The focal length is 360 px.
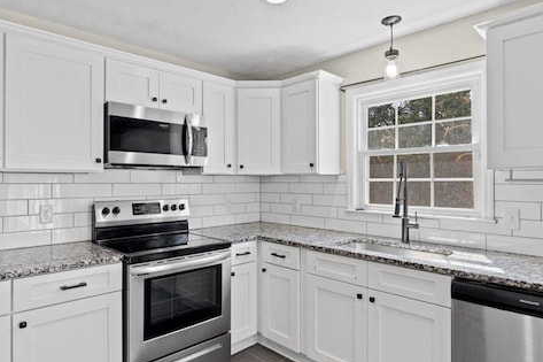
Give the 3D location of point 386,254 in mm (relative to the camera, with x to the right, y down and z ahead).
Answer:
(673, 435, 2176)

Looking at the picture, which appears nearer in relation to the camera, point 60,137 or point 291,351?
point 60,137

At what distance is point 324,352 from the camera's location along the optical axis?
2.42m

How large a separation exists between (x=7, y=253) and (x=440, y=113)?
2983mm

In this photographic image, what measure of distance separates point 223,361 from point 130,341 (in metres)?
0.74

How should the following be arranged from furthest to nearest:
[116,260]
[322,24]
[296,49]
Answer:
[296,49]
[322,24]
[116,260]

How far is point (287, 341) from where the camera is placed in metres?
2.64

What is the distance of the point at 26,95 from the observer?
1985 mm

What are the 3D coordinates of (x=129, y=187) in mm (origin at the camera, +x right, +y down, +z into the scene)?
(-1112, 54, 2725)

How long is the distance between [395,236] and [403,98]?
3.44 ft

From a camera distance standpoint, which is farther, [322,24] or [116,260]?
[322,24]

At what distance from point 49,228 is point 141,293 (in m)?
0.83

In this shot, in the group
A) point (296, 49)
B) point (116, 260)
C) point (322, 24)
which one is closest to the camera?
point (116, 260)

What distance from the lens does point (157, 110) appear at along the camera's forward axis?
8.30ft

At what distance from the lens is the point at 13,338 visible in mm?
1669

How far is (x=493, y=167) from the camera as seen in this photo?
78.2 inches

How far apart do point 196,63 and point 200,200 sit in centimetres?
124

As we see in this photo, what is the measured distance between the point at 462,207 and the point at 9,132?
9.40ft

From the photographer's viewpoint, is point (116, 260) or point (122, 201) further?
point (122, 201)

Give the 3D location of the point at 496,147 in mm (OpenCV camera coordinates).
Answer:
(1181, -176, 1974)

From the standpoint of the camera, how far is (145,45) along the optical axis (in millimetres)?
2739

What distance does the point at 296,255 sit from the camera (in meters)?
2.58

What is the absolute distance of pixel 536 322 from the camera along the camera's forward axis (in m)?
1.60
